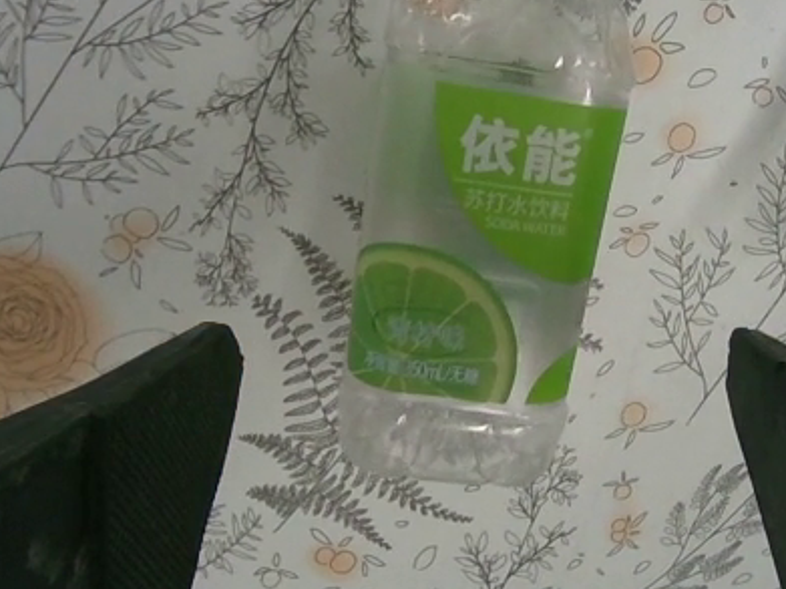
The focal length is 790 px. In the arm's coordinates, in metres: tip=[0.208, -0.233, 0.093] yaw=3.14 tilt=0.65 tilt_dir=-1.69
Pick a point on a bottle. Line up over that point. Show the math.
Bottle: at (481, 202)
Going straight down, the gripper lands at: (469, 298)
Error right in the image ≈ 0.002 m
Error up in the image ≈ 0.022 m
Image right, in the arm's axes = (cos(yaw), sin(yaw)) = (cos(3.14), sin(3.14)) = (-1.000, 0.002)
Image up, in the arm's axes = (-sin(yaw), cos(yaw)) = (-0.002, -1.000)
Move = error right × image right + error up × image up = 0.002 × (-1.000, 0.002) + 0.022 × (-0.002, -1.000) = (-0.002, -0.022) m
New position = tip + move = (0.208, -0.233) + (-0.002, -0.022) = (0.206, -0.255) m
Length of the move = √((-0.002)² + (-0.022)²) = 0.022 m
Lined up before moving (within 0.02 m)? 0.022 ≥ 0.02, so no
